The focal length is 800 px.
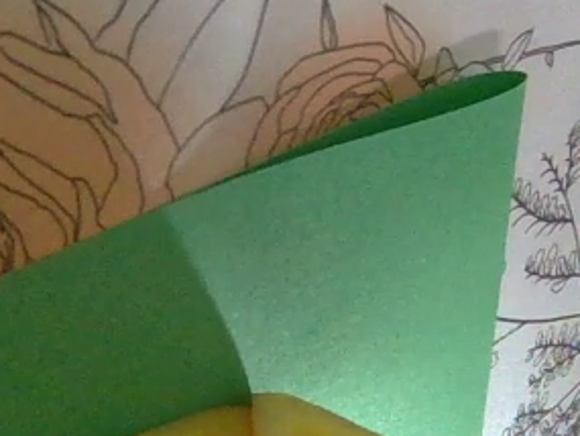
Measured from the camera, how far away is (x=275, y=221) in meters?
0.08

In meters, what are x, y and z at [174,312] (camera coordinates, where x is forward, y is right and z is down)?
(0.079, -0.012, 0.009)

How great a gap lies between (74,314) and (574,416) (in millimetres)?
122

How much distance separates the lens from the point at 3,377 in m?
0.07

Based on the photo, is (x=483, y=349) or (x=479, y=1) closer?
(x=479, y=1)

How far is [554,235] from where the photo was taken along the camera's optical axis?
0.13 meters

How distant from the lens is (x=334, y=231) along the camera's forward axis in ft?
0.29

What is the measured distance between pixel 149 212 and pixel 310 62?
2.2 centimetres

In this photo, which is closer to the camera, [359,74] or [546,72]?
[359,74]

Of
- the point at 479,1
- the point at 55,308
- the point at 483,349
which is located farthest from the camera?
the point at 483,349

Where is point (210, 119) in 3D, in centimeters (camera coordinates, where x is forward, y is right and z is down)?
(7.2, -0.7, -0.9)

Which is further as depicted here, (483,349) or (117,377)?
(483,349)

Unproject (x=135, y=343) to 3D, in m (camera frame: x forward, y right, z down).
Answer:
(0.077, -0.015, 0.012)

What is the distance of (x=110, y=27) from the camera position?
62 millimetres

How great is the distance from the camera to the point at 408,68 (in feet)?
0.29

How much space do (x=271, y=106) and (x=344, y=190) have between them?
14mm

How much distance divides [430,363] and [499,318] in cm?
1.9

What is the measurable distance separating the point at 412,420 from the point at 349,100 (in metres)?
0.05

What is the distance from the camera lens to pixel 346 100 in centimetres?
8.3

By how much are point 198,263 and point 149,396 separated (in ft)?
0.05

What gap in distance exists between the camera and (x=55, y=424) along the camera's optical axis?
75 millimetres

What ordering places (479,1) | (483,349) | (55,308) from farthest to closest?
(483,349), (479,1), (55,308)

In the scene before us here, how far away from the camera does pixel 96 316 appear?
7.3 cm
